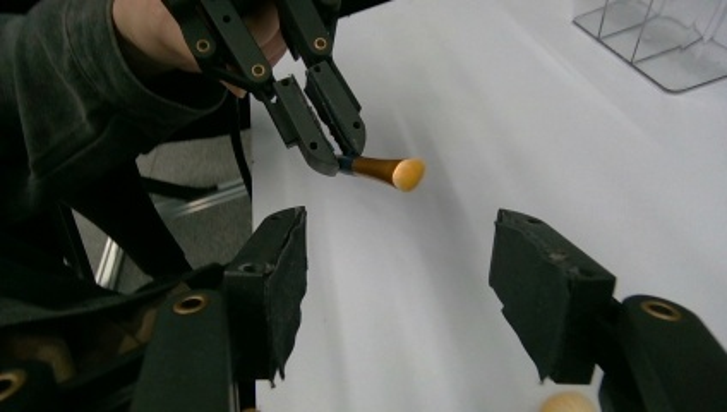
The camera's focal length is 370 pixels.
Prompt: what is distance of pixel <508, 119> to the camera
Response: Close to 27.3cm.

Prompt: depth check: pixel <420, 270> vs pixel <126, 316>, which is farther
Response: The more distant is pixel <126, 316>.

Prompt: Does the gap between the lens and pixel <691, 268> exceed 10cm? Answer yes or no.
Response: yes

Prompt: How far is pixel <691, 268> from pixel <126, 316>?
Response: About 40.0cm.

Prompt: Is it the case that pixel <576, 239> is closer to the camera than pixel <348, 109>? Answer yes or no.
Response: no

